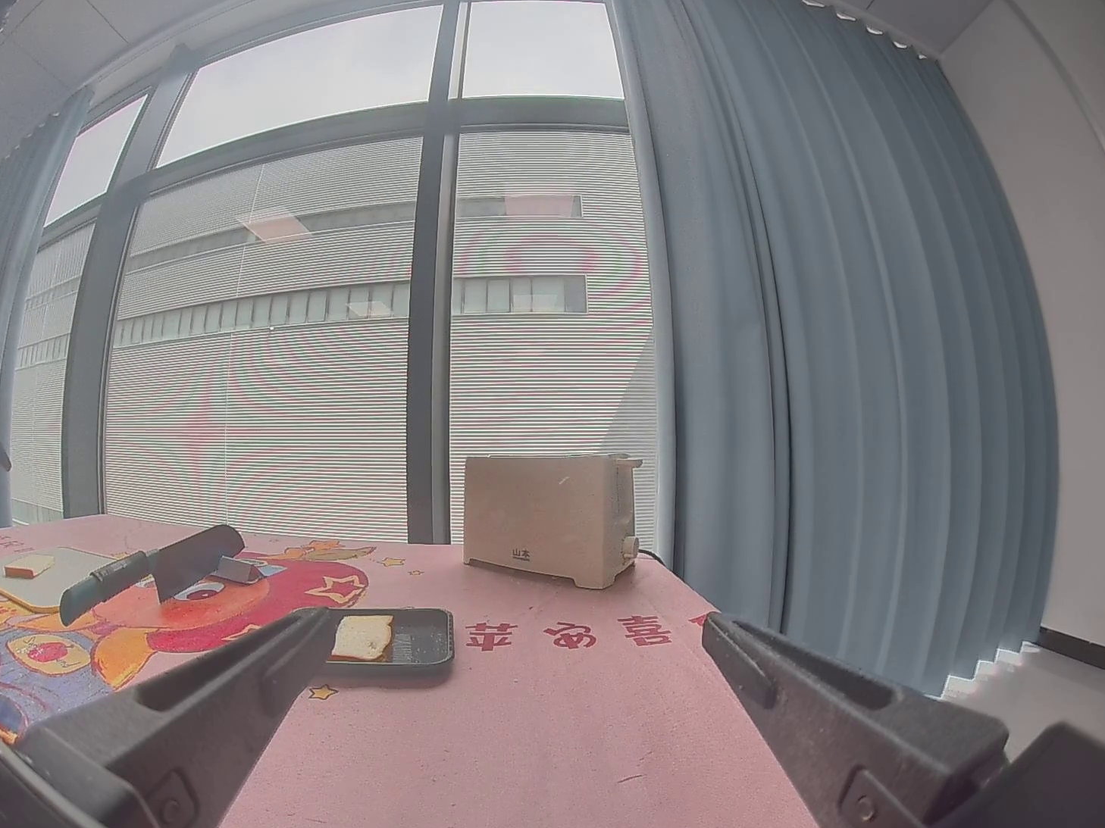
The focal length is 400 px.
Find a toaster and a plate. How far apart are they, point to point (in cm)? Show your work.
Toaster: at (549, 517), depth ≈ 48.9 cm
Plate: at (429, 659), depth ≈ 28.1 cm
Difference in the image plane ≈ 12.6 cm
Depth difference = 48.9 - 28.1 = 20.8 cm
Distance = √(difference in the image plane² + depth difference²) = √(12.6² + 20.8²) = 24.3 cm
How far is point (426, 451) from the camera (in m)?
0.950
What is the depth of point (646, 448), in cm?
101.2
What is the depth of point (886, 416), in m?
0.824
